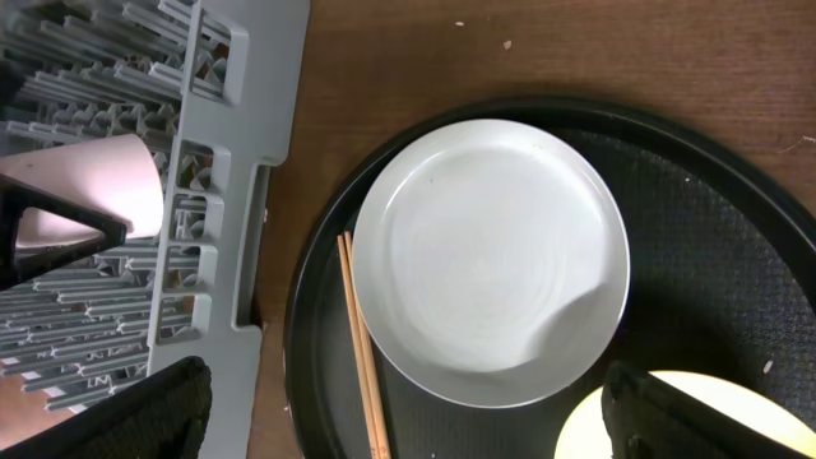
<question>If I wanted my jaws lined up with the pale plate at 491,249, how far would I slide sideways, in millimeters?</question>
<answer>Right: 58 millimeters.</answer>
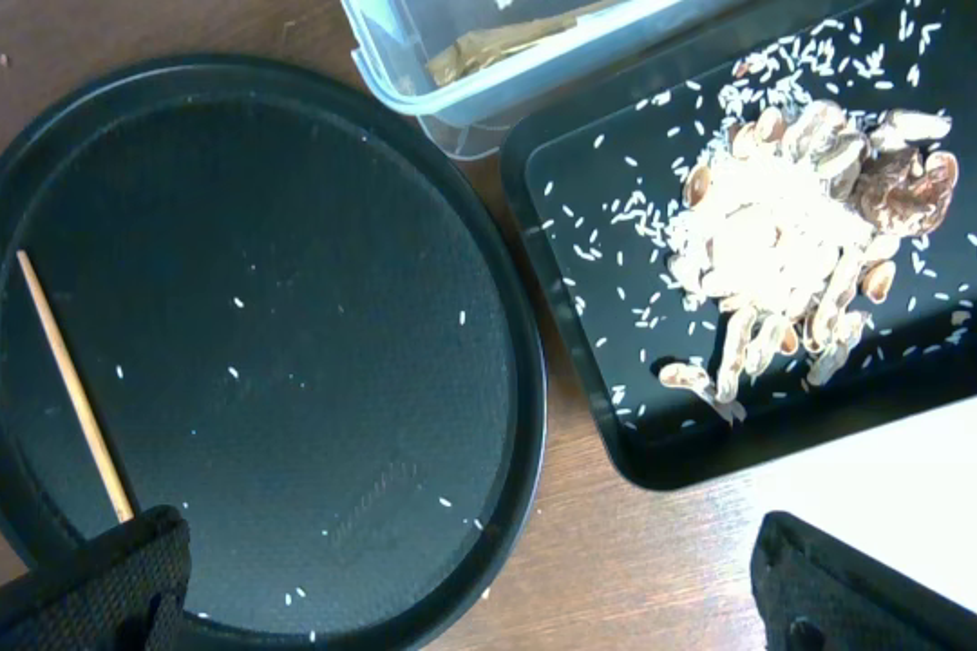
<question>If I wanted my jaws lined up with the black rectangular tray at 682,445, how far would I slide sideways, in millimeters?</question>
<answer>Right: 110 millimeters.</answer>
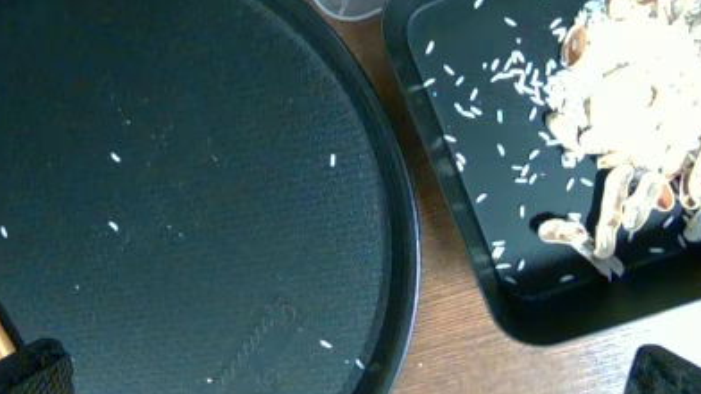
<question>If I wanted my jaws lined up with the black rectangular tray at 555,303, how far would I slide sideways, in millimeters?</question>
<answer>Right: 109 millimeters.</answer>
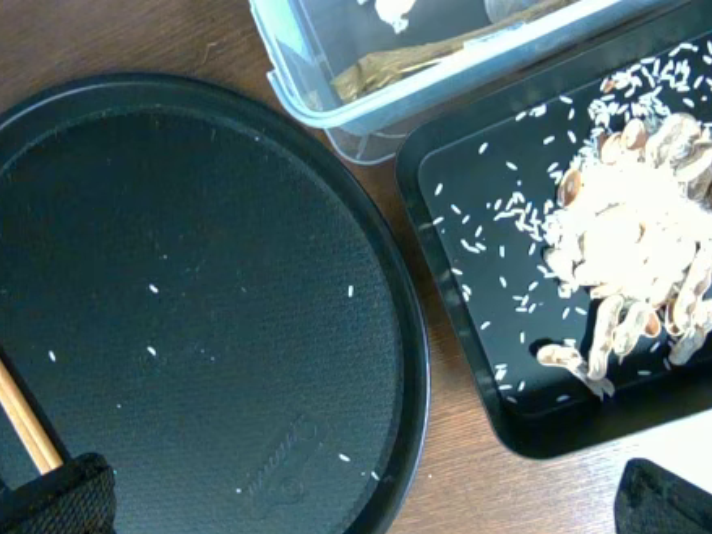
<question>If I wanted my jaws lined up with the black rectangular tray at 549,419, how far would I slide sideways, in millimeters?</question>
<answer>Right: 108 millimeters.</answer>
